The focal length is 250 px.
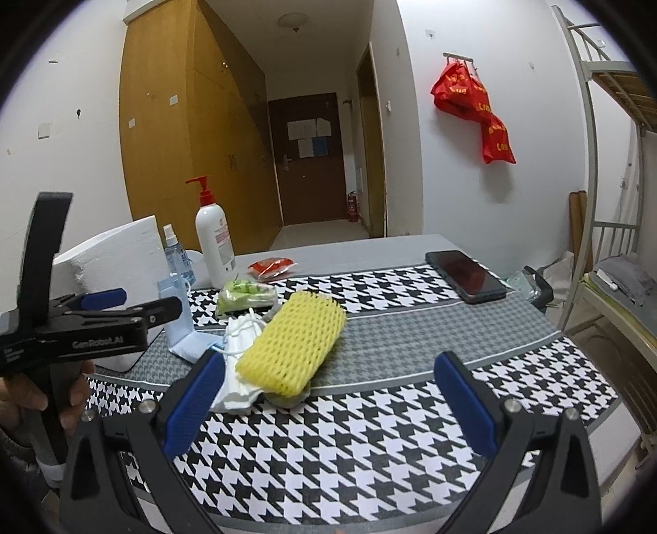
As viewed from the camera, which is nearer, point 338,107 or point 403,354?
point 403,354

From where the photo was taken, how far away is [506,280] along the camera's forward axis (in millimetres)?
1415

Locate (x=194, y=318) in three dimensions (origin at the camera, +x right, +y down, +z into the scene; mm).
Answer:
(-208, 60, 345)

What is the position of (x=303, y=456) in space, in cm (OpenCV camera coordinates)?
(-1.9, 13.2, 15.3)

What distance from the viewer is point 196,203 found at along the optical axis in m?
1.326

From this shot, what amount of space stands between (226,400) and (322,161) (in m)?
3.870

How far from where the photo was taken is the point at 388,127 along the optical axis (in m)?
1.615

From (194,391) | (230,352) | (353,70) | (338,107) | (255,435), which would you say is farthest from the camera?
(338,107)

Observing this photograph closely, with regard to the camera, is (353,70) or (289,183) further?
(289,183)

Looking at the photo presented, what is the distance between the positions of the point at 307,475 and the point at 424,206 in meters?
1.359

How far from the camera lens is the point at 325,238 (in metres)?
3.146

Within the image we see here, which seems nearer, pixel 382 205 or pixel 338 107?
pixel 382 205

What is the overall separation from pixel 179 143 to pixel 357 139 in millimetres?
2450

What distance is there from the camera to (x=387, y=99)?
4.776 feet

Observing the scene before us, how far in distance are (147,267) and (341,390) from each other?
1.120ft

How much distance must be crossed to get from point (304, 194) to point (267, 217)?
3.322 feet

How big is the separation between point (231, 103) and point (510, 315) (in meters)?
2.469

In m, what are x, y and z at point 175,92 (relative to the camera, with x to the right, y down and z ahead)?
(-0.928, -1.135, 0.987)

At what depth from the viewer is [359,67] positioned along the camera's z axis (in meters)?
1.915

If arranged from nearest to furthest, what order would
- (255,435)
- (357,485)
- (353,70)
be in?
1. (357,485)
2. (255,435)
3. (353,70)

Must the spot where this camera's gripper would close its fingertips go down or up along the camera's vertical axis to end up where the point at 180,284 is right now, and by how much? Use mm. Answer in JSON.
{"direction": "up", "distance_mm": 31}

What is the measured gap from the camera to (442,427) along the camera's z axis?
0.158 metres

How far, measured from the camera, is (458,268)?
1.225ft

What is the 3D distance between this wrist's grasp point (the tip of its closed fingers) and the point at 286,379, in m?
0.069

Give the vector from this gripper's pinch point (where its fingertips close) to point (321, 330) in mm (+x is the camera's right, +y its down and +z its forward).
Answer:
(-8, 10, 97)

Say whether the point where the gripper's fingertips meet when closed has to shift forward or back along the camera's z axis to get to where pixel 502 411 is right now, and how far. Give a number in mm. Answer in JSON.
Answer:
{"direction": "back", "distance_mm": 70}

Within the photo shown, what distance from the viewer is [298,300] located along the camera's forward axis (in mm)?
262
